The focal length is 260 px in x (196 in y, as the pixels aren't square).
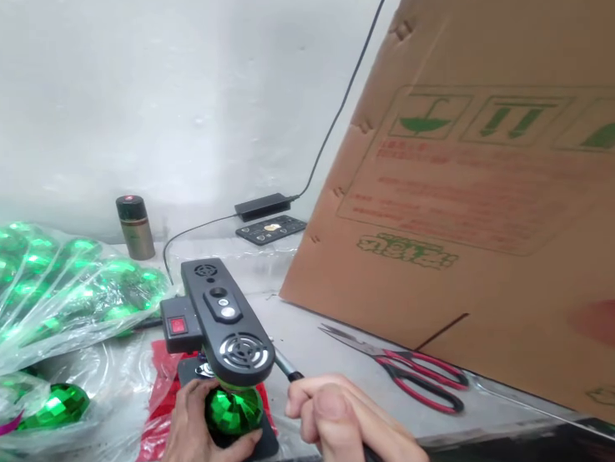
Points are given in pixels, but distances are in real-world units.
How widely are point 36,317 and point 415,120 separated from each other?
0.523 metres

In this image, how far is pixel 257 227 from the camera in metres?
0.549

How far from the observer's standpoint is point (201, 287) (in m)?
0.231

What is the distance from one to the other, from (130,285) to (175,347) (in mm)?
217

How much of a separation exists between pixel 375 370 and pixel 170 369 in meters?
0.317

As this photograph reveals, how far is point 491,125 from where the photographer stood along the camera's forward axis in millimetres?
326

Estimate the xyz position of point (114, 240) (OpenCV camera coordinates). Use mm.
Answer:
(-533, 28, 618)

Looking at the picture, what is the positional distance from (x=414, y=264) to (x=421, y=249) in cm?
3.3

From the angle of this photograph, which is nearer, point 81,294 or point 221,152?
point 81,294

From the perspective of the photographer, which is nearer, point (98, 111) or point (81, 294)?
point (81, 294)

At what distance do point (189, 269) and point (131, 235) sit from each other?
0.367 metres

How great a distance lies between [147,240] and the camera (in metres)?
0.548

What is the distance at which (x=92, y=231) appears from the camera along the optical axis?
0.570 metres

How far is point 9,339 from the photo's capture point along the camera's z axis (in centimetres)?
19.3

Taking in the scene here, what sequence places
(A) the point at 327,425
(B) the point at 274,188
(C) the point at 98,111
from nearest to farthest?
(A) the point at 327,425
(C) the point at 98,111
(B) the point at 274,188

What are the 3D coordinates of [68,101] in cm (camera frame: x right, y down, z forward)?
(-45.7, -35.2, 42.2)

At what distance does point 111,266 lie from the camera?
33.9 cm

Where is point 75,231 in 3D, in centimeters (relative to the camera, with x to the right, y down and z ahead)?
(-60.4, -1.0, 54.6)

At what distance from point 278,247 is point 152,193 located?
0.376m

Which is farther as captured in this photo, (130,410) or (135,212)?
(135,212)

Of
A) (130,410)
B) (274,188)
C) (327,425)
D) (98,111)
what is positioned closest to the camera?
(327,425)

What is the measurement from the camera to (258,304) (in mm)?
516

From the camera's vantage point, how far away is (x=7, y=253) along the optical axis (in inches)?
10.73
